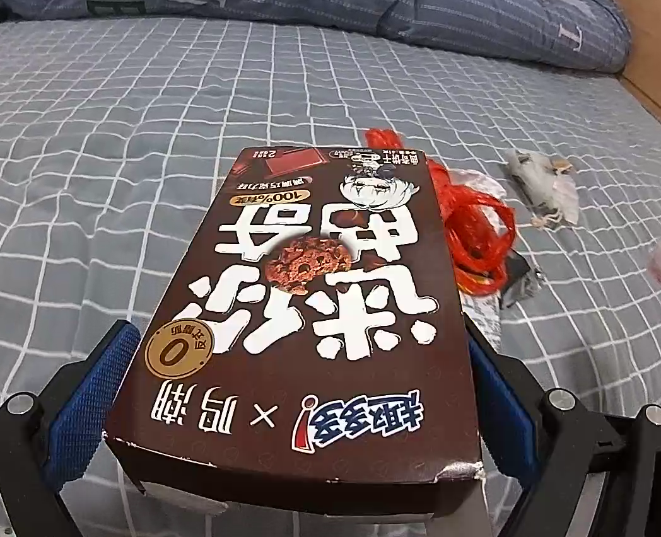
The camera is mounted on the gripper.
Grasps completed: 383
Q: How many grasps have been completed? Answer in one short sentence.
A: 383 grasps have been completed.
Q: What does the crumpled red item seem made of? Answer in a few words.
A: Thin plastic
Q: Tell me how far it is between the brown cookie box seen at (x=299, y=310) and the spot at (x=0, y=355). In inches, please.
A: Estimated: 9 inches.
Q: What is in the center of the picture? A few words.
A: A brown cookie box
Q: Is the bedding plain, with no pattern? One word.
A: No
